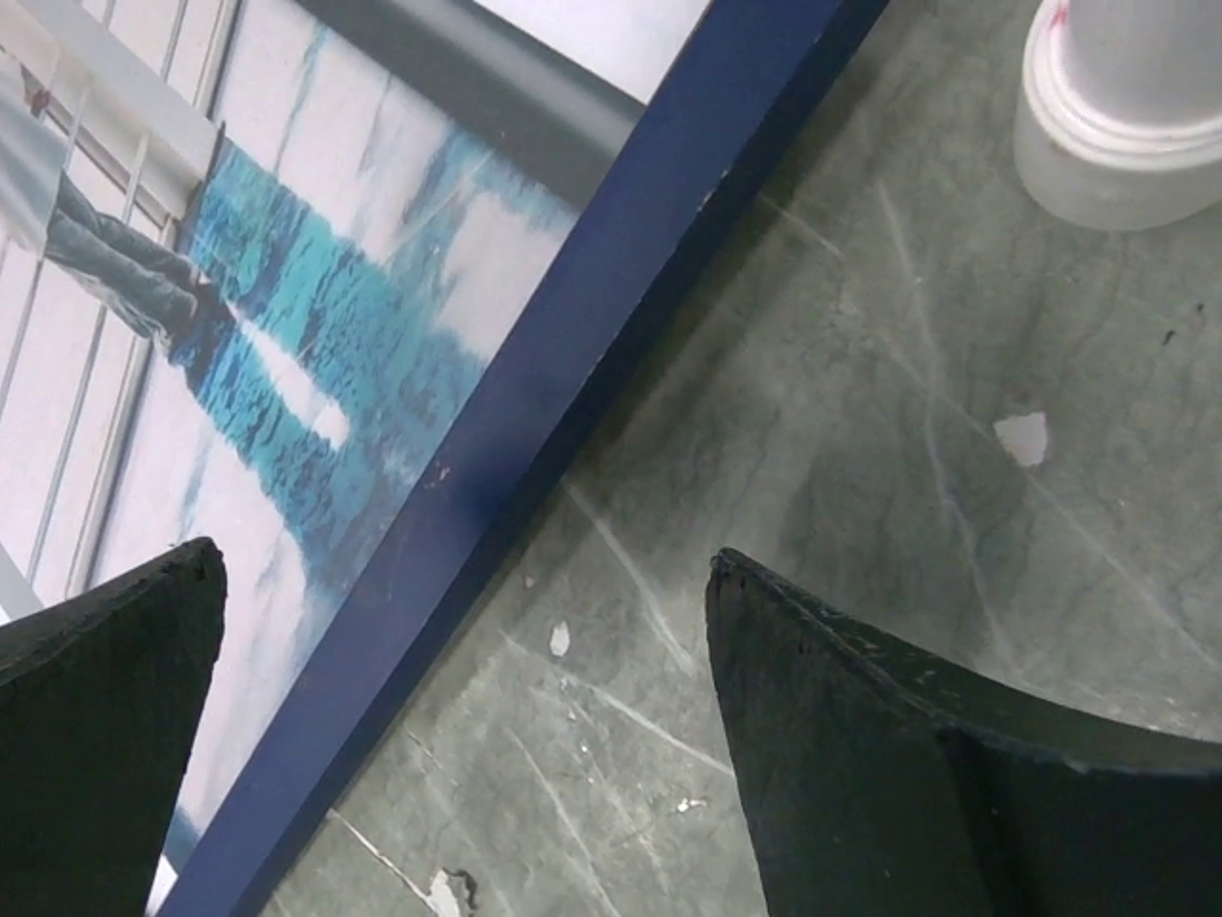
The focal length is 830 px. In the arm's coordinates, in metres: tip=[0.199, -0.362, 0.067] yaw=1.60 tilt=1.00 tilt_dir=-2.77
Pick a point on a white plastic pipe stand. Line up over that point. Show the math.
White plastic pipe stand: pixel (1165, 81)
Where the gripper would land: (578, 544)
Gap right in the picture ~ 0.101 m
Gap up in the picture ~ 0.060 m
Picture right, in the arm's axes = (cos(yaw), sin(yaw)) = (cos(1.60), sin(1.60)) = (-0.029, 1.000)
Picture up, in the arm's axes = (-sin(yaw), cos(yaw)) = (-1.000, -0.029)
Move = gap right * picture right + gap up * picture up = 0.101 * (-0.029, 1.000) + 0.060 * (-1.000, -0.029) = (-0.063, 0.099) m
Target = tip + move = (0.199, -0.362) + (-0.063, 0.099) = (0.136, -0.263) m
Distance to move = sqrt((-0.063)**2 + 0.099**2) = 0.117 m
Lined up before moving (within 0.02 m)? 0.117 >= 0.02, so no
